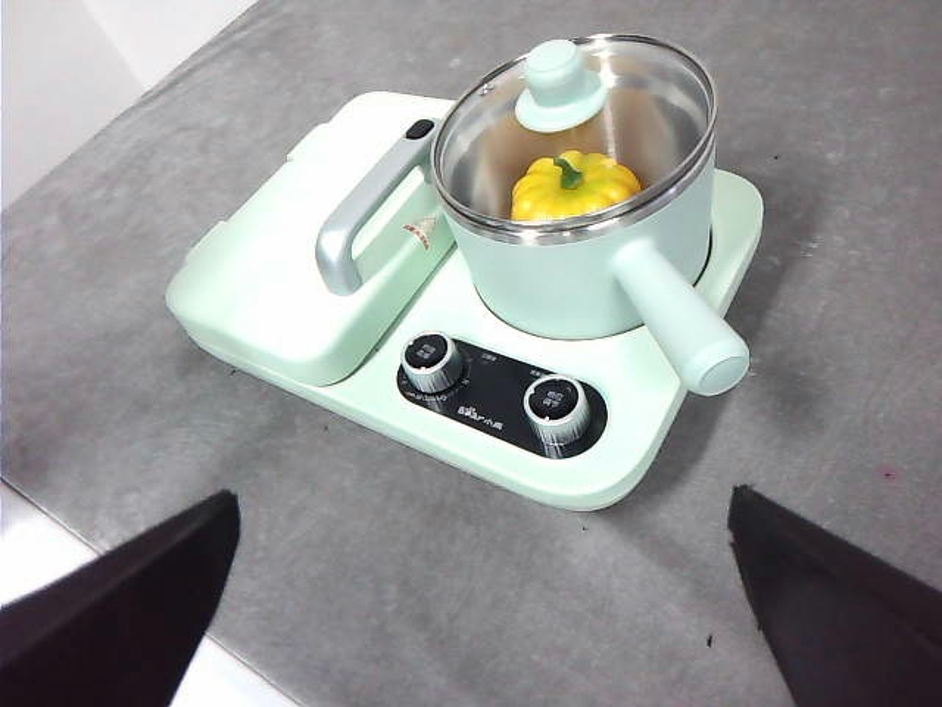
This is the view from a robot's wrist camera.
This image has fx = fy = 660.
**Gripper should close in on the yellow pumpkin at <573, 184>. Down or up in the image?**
Up.

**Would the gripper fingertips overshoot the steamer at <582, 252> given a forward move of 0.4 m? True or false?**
True.

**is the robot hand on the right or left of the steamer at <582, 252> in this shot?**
Left.

